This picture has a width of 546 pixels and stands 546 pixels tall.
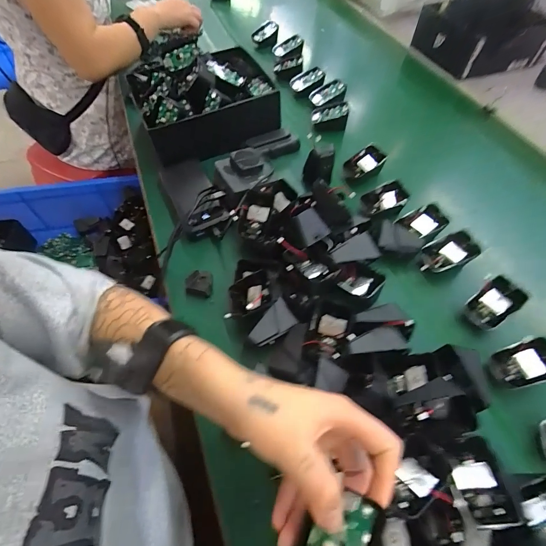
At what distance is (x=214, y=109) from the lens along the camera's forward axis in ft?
1.743

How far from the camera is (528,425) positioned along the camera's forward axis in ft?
1.144

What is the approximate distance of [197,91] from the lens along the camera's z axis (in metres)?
0.543

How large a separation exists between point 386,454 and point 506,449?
235 mm

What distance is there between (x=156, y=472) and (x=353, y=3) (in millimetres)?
1351

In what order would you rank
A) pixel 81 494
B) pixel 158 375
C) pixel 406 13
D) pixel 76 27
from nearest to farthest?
pixel 81 494 → pixel 158 375 → pixel 76 27 → pixel 406 13

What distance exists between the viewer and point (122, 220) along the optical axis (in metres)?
0.781

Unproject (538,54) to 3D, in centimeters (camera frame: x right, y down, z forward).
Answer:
(62.4, -51.4, 76.6)

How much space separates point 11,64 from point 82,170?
562mm

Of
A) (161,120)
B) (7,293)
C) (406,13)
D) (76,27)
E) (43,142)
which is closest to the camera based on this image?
(7,293)

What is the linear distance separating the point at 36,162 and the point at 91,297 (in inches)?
35.08

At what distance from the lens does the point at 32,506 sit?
0.571 feet

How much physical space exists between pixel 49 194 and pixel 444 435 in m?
0.954

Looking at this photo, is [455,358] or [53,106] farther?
[53,106]

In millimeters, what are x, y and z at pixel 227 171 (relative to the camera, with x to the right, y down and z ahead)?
(-68, -151, 487)

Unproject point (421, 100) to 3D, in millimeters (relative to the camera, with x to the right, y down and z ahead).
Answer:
(395, -458, 866)

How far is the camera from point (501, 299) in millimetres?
413

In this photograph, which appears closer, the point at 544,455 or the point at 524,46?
the point at 544,455

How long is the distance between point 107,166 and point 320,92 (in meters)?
0.623

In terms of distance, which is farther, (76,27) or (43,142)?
(43,142)

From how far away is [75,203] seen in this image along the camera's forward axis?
0.846 meters

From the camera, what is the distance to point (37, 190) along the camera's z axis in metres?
0.801

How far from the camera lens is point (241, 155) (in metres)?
0.489
